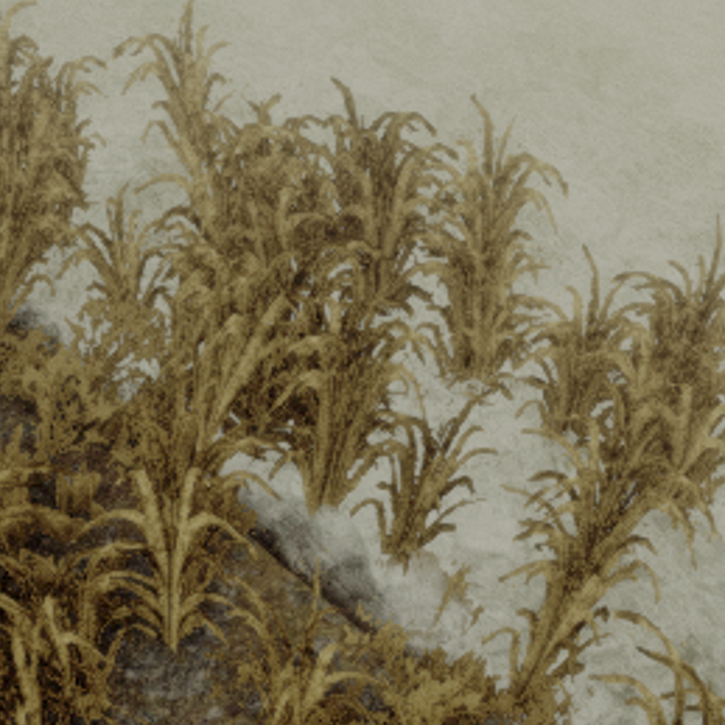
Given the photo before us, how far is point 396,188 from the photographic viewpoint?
6195 millimetres

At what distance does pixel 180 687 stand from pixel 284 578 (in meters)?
0.84

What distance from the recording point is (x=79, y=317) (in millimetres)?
6631

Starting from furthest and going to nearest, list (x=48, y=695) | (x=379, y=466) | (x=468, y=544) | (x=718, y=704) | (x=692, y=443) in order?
(x=379, y=466) > (x=468, y=544) > (x=692, y=443) > (x=48, y=695) > (x=718, y=704)

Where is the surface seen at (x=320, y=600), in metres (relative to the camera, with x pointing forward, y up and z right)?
(5.39, -1.33, -0.22)

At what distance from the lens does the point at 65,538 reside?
5.42 m

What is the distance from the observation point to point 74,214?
8175 millimetres

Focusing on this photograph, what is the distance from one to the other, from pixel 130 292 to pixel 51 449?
1223mm

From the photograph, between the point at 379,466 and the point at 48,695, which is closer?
the point at 48,695

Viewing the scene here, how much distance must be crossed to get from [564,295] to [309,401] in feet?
9.90

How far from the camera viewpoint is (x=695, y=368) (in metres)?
5.71

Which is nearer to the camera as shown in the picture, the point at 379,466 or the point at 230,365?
the point at 230,365

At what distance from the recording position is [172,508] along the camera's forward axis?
14.1ft

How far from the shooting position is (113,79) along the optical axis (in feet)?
32.7

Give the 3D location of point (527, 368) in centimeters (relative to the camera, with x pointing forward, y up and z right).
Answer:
(704, -2, 132)

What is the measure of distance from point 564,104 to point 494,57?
1307mm

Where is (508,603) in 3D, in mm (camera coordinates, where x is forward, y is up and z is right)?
(5693, -1450, 918)

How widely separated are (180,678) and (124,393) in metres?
2.32

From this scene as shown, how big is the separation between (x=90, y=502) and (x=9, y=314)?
1.73m

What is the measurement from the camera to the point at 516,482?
248 inches

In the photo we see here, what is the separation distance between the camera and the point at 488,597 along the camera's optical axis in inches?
225

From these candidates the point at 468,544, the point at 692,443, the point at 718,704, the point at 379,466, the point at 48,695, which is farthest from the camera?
the point at 379,466
